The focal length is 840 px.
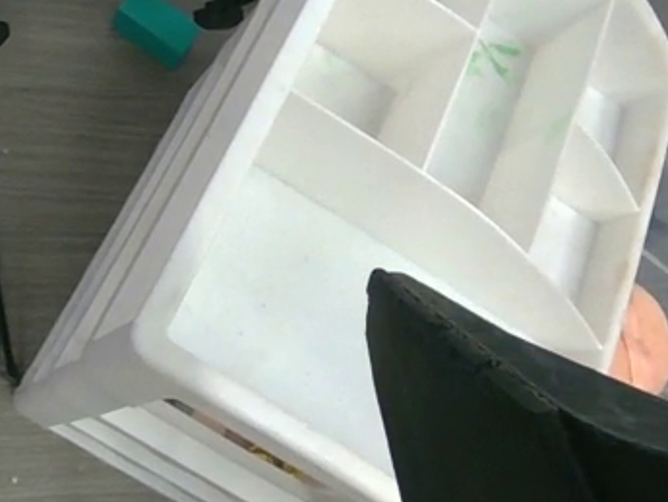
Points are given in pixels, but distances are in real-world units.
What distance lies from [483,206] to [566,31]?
0.087 meters

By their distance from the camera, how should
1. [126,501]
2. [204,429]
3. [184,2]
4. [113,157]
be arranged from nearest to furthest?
[204,429], [126,501], [113,157], [184,2]

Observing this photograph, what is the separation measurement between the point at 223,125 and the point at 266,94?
0.017m

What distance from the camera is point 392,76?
0.341m

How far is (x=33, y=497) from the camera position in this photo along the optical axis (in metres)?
0.434

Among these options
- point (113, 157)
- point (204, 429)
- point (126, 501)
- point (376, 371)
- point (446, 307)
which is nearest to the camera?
point (446, 307)

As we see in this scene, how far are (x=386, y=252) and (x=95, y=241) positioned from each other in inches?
8.89

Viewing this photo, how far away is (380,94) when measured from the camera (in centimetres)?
34.4

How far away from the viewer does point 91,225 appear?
483mm

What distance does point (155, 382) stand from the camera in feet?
0.751

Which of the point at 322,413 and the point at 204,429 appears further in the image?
the point at 204,429

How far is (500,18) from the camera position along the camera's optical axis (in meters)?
0.361

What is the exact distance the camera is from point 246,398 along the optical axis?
22.3 centimetres

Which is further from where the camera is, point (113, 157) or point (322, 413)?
point (113, 157)

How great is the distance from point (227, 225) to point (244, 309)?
0.029 metres

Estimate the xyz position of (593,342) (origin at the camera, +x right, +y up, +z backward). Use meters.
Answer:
(0.091, -0.032, -0.330)

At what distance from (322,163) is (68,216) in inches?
9.52

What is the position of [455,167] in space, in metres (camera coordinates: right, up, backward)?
(0.044, 0.032, -0.330)

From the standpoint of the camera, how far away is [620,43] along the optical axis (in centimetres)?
36.5

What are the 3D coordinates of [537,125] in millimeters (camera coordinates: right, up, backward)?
(76, 49, -343)

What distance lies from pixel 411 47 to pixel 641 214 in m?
0.115

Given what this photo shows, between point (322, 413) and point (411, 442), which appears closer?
point (411, 442)

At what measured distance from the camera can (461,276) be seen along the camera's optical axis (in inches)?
12.53
